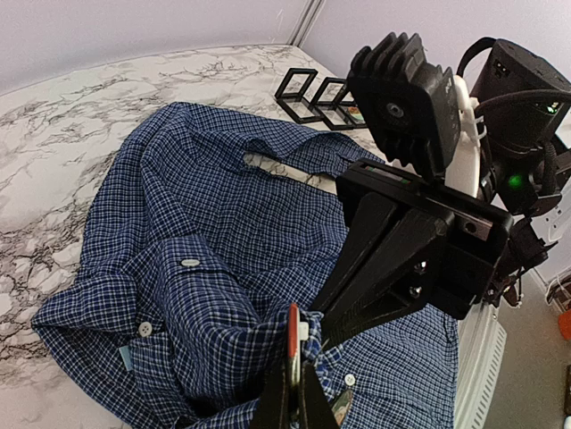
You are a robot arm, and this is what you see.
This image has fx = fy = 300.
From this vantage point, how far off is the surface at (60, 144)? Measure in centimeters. 30 cm
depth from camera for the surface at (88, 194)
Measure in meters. 0.28 m
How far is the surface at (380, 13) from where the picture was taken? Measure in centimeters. 63 cm
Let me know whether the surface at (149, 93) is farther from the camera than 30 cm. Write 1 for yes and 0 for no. 1
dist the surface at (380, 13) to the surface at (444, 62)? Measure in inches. 8 in
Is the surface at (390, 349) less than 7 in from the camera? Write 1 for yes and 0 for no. 0
